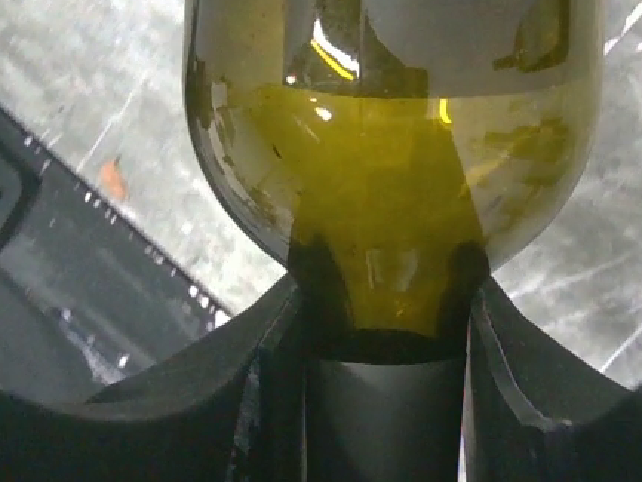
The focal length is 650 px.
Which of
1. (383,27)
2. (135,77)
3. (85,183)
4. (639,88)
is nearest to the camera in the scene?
(383,27)

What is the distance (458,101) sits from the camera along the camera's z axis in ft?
0.298

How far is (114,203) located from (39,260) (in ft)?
0.170

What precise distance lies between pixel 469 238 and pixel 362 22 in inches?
1.50

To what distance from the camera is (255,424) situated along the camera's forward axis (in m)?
0.088

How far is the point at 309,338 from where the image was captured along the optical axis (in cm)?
12.0

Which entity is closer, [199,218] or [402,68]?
[402,68]

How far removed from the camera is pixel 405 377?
10.7 cm

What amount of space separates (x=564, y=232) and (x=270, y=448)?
0.173m

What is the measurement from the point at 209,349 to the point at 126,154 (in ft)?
0.719

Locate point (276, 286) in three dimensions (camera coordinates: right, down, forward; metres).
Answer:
(-0.008, 0.009, 0.126)

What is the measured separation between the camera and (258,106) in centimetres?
9.9

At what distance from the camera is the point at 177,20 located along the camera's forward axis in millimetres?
271

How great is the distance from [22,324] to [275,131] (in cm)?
28.3

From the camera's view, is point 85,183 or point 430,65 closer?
point 430,65

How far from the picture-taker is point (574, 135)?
10.0 cm

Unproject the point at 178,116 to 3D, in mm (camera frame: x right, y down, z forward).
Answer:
(-60, -53, 283)

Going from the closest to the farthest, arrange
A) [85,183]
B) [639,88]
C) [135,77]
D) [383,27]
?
1. [383,27]
2. [639,88]
3. [135,77]
4. [85,183]

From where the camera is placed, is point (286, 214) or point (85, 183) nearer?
point (286, 214)

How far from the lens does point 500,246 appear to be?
0.355 ft

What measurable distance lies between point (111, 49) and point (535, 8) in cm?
23.5

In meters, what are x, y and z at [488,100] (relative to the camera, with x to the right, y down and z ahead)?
(0.025, -0.021, 0.091)

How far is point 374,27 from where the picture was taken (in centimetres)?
8.8
